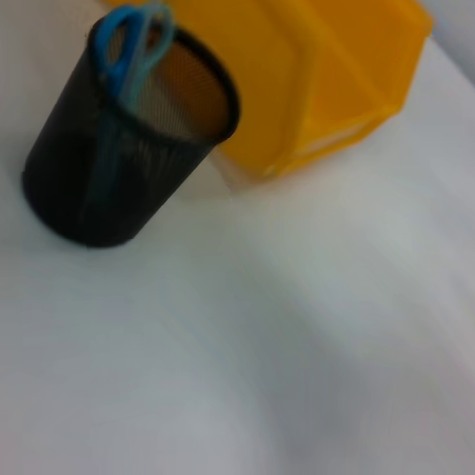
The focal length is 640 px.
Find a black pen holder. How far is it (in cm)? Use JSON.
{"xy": [122, 149], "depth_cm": 29.4}
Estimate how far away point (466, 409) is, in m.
0.42
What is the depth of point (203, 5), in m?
0.41
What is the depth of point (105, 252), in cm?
35.8
